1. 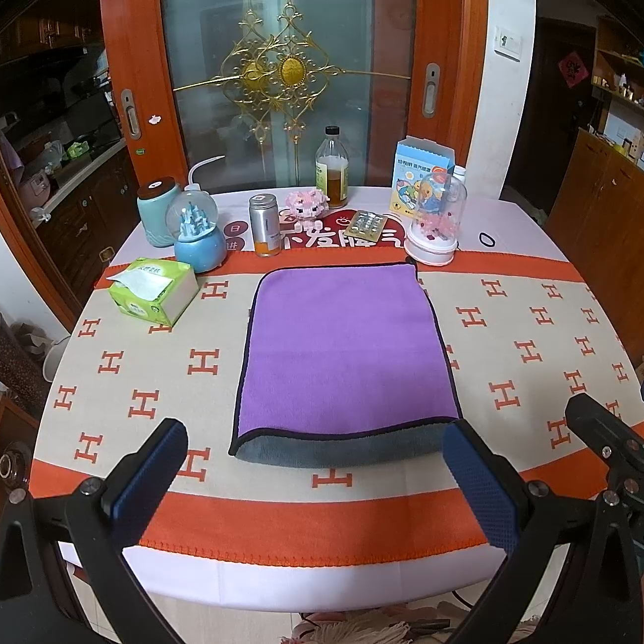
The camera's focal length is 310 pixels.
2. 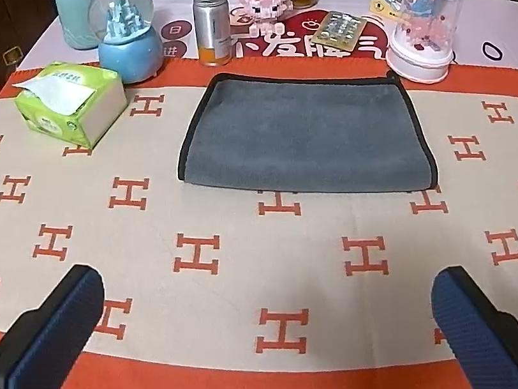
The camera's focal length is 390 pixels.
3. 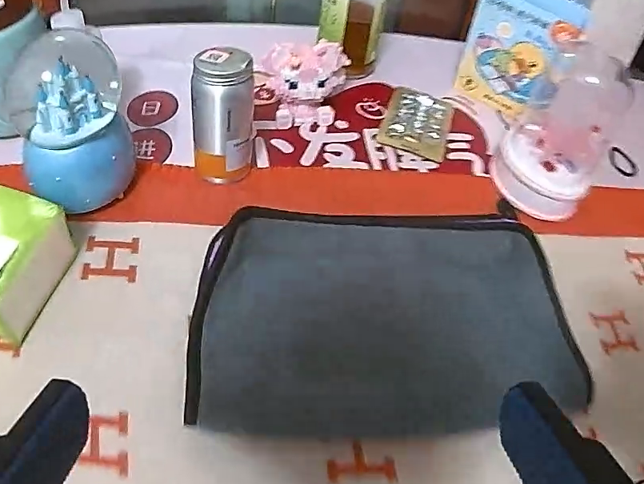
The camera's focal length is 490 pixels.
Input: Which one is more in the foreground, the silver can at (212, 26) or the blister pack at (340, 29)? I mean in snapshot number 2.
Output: The silver can.
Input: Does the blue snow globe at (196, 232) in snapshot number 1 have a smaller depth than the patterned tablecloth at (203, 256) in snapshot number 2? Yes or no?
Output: No.
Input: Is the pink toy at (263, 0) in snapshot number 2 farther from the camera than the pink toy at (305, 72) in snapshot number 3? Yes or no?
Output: Yes.
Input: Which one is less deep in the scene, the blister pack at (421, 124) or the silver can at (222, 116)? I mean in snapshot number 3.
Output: The silver can.
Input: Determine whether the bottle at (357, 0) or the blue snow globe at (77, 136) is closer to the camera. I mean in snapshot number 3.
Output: The blue snow globe.
